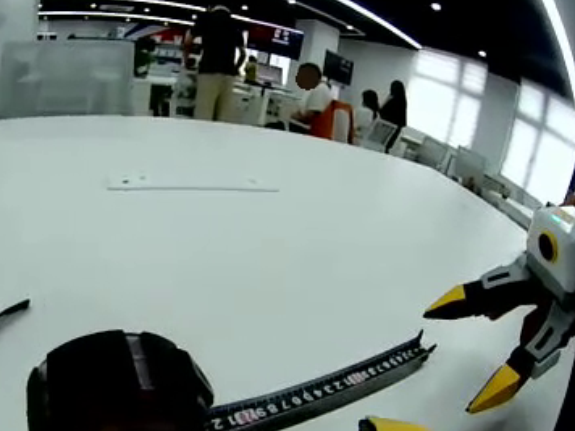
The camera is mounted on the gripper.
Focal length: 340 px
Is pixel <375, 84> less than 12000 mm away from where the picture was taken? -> yes
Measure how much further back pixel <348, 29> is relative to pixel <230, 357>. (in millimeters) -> 6063
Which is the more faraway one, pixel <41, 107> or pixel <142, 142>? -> pixel <41, 107>
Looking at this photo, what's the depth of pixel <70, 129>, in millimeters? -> 653
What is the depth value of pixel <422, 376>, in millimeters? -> 264
